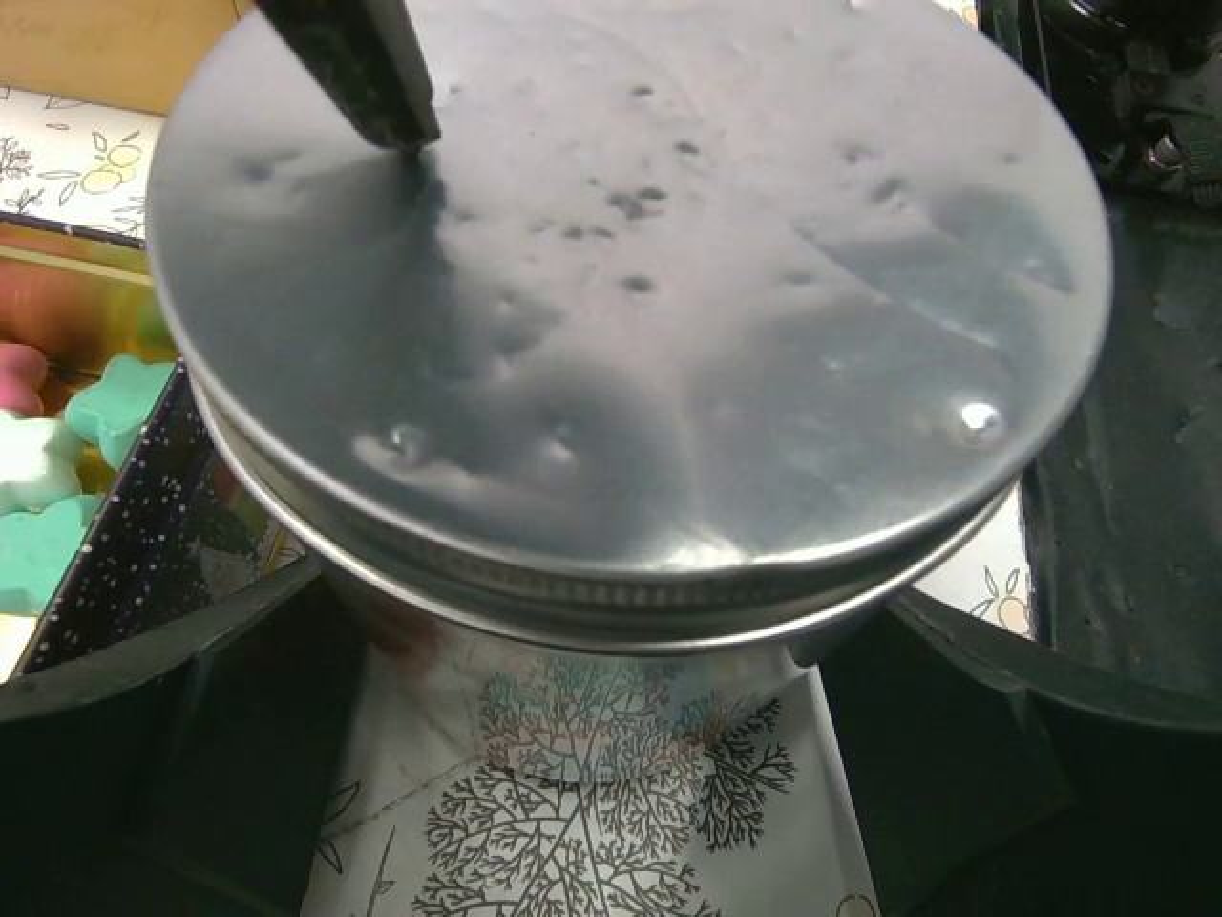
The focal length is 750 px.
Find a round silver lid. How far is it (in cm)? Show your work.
Pixel: (732, 291)
Opposite edges: (161, 290), (1108, 290)
Size in pixels = 1108 - 161 = 947 px
Physical size ≈ 7.6 cm
Depth = focal length * physical size / size in pixels = 750 * 7.6 / 947 = 6.0 cm
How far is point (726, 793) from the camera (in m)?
0.139
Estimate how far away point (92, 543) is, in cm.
9.3
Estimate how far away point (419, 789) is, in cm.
13.4
